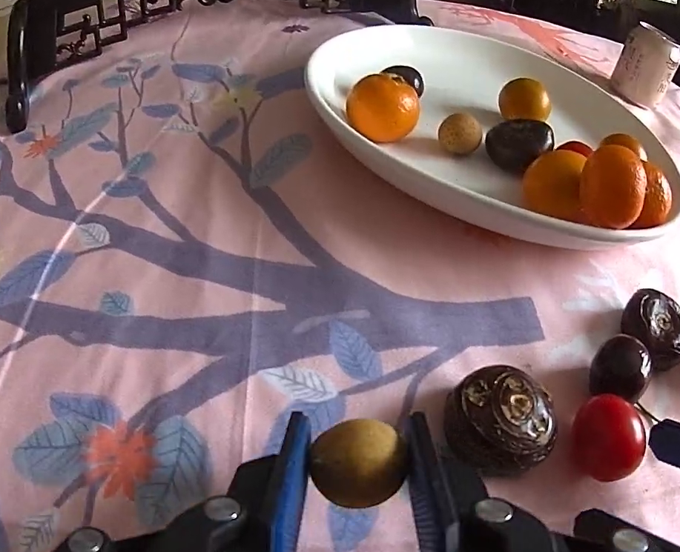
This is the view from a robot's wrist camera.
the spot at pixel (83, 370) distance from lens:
152 mm
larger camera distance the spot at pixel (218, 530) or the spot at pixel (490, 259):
the spot at pixel (490, 259)
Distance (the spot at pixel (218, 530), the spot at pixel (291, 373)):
90 mm
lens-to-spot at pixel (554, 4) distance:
908 mm
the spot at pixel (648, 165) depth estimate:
193 mm
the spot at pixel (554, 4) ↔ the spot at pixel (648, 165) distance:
1024 mm
